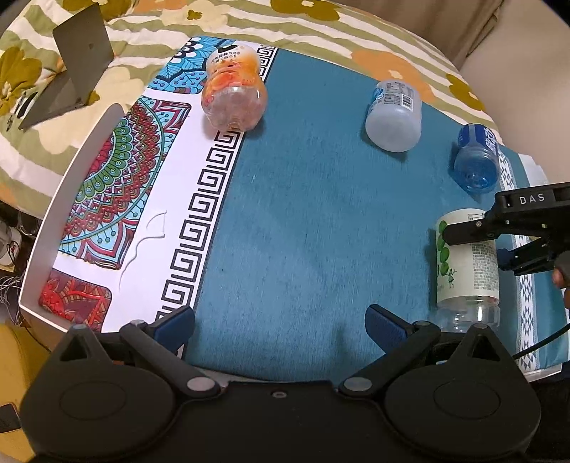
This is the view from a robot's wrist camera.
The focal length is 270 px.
Depth estimate for the point at (279,159), please. A rough figure will do. Write numbers in words. twenty-three centimetres
how far away is the point at (76,299) from the camera in this shot
A rough figure will do. Write numbers in words. fifteen centimetres
How far do you reckon the point at (343,188) is from the point at (279,159)? A rough figure will do. Write numbers in words. six centimetres
Say the depth of the point at (105,129). A rough figure will do. Write numbers in words. eighteen centimetres
